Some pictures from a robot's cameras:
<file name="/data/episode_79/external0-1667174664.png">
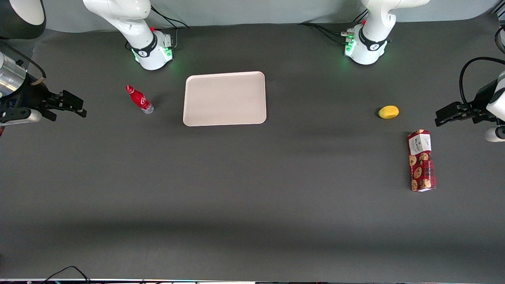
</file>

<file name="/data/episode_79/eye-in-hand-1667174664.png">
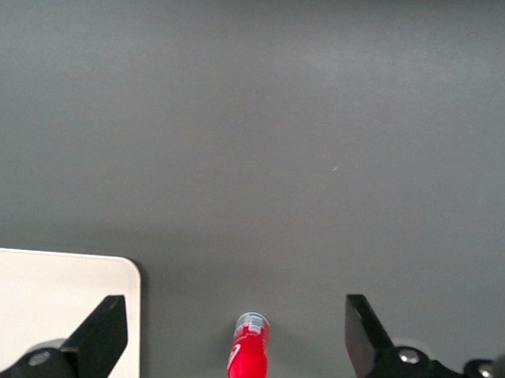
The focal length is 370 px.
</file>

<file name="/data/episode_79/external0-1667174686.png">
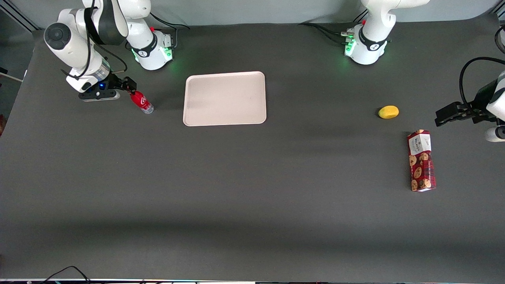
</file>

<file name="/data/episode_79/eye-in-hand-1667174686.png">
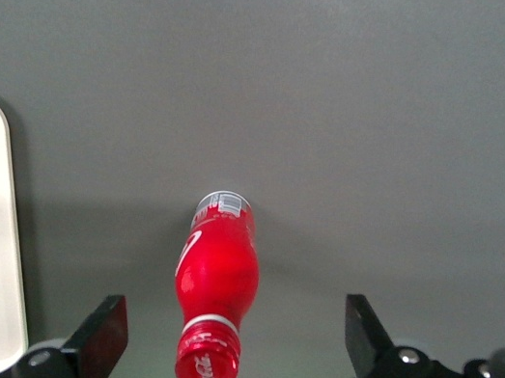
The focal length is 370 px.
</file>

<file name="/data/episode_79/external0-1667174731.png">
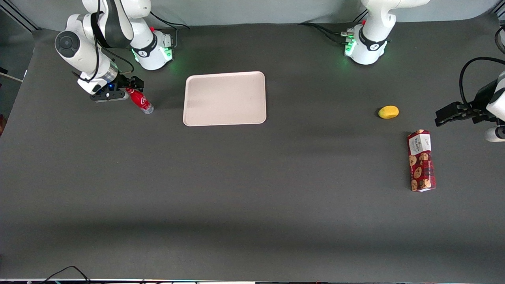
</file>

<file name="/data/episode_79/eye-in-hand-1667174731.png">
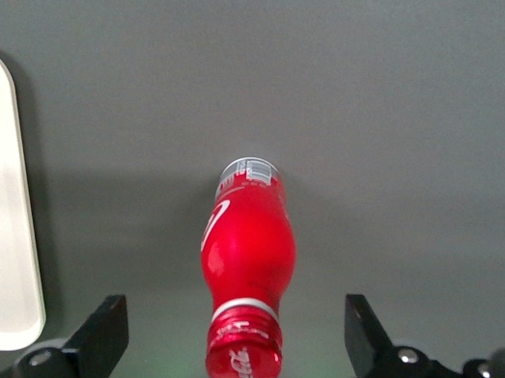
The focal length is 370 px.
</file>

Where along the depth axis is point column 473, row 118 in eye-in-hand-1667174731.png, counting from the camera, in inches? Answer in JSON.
{"result_in": 11.2}
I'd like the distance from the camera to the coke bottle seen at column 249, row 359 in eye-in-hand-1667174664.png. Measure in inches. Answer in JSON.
{"result_in": 18.8}
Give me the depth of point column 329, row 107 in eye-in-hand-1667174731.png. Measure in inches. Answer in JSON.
{"result_in": 11.0}
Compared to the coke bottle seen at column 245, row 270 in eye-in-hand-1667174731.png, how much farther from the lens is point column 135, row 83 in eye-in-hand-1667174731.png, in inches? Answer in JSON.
{"result_in": 4.3}
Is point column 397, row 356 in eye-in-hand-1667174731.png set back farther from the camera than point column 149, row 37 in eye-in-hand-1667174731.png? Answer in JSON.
{"result": false}
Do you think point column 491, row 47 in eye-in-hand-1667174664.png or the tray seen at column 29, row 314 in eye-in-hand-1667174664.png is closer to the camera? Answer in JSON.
{"result": "point column 491, row 47 in eye-in-hand-1667174664.png"}
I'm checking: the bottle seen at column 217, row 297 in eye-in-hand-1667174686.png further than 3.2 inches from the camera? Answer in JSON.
{"result": true}
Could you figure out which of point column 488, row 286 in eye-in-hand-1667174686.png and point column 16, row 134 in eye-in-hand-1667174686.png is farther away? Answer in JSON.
{"result": "point column 488, row 286 in eye-in-hand-1667174686.png"}
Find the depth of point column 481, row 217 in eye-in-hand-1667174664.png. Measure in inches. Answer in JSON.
{"result_in": 21.4}
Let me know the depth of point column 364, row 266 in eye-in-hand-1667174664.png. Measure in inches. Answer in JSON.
{"result_in": 22.5}
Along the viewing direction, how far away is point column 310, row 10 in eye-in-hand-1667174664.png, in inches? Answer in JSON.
{"result_in": 20.3}
